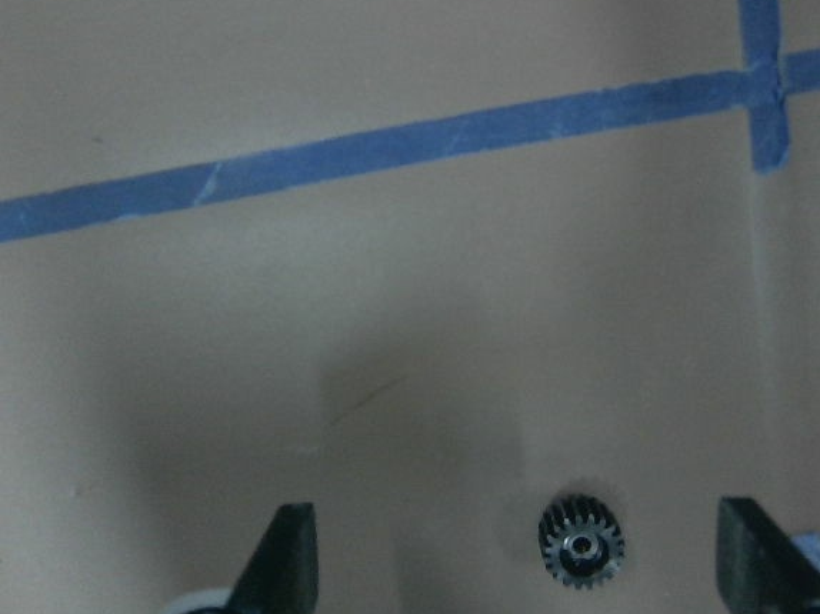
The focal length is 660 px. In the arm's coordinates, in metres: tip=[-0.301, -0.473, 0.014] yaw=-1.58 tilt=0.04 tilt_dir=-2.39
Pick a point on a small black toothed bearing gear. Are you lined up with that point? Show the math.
Small black toothed bearing gear: at (582, 546)
Going straight down, the gripper lands at: (505, 477)
Offset right in the picture ~ 0.021 m
Offset up in the picture ~ -0.020 m
Picture right, in the arm's axes = (cos(yaw), sin(yaw)) = (cos(-1.58), sin(-1.58)) = (-0.009, -1.000)
Picture up, in the arm's axes = (-sin(yaw), cos(yaw)) = (1.000, -0.009)
Move = offset right * picture right + offset up * picture up = 0.021 * (-0.009, -1.000) + (-0.020) * (1.000, -0.009) = (-0.020, -0.021) m
Target = tip + move = (-0.301, -0.473) + (-0.020, -0.021) = (-0.321, -0.494) m
Length of the move = sqrt((-0.020)**2 + (-0.021)**2) = 0.029 m
Lined up (within 0.02 m)? 0.029 >= 0.02, so no
